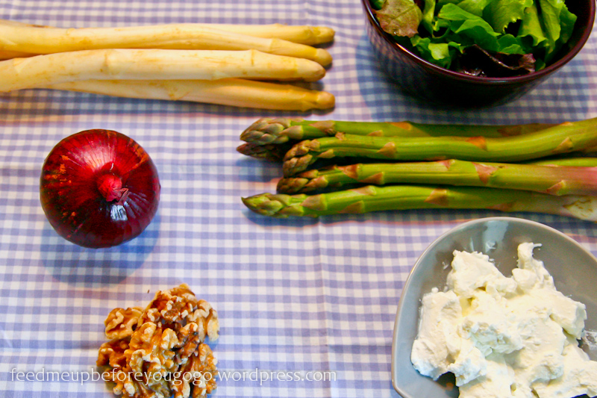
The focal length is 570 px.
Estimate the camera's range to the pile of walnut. 30.8 centimetres
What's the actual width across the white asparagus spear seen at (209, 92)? 1.5 centimetres
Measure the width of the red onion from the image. 6.6 centimetres
